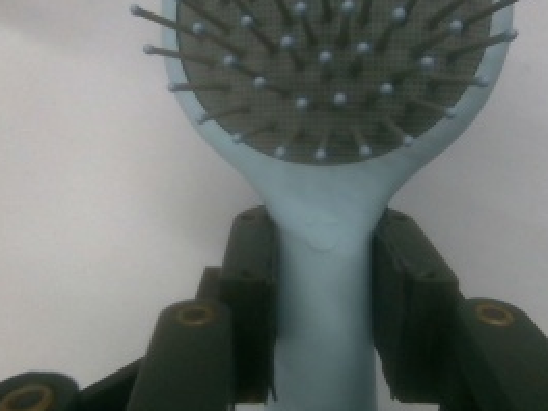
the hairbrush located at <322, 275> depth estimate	8.5 centimetres
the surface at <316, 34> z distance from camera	8.1 centimetres
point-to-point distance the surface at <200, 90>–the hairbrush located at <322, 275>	4.2 centimetres
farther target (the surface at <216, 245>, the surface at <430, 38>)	the surface at <216, 245>
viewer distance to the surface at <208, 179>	15.8 centimetres
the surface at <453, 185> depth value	15.0 centimetres
